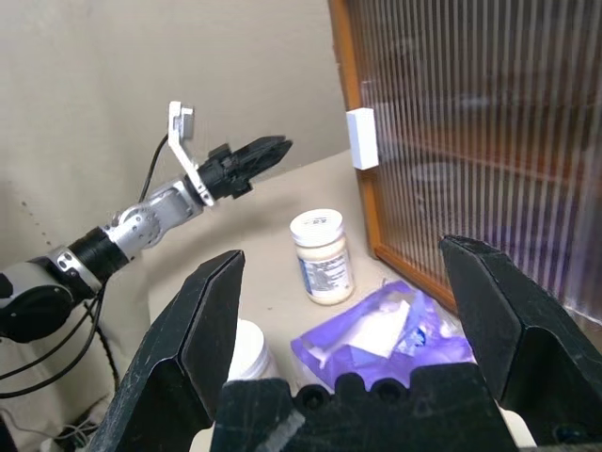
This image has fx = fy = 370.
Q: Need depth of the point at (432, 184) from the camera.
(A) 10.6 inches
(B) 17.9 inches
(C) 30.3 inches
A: (A)
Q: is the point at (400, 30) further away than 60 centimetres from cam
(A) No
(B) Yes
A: (A)
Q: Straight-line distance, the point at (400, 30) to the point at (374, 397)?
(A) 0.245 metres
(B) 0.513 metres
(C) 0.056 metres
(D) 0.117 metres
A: (A)
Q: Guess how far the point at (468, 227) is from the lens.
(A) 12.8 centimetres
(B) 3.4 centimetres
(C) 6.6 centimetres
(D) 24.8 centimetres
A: (D)
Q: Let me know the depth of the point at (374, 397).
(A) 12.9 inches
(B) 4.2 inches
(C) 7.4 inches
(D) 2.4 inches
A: (D)
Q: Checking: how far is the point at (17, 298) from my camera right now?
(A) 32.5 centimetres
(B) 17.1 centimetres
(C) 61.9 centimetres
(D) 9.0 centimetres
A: (A)
